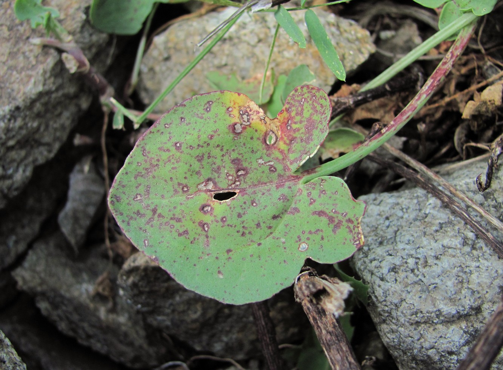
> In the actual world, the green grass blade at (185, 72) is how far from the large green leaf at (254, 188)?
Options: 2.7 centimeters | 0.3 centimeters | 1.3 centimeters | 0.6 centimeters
2.7 centimeters
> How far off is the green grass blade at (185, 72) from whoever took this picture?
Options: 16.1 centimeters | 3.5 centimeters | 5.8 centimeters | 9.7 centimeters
9.7 centimeters
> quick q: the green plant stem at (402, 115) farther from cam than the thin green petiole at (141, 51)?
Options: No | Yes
No
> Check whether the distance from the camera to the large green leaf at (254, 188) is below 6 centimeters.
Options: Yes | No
No
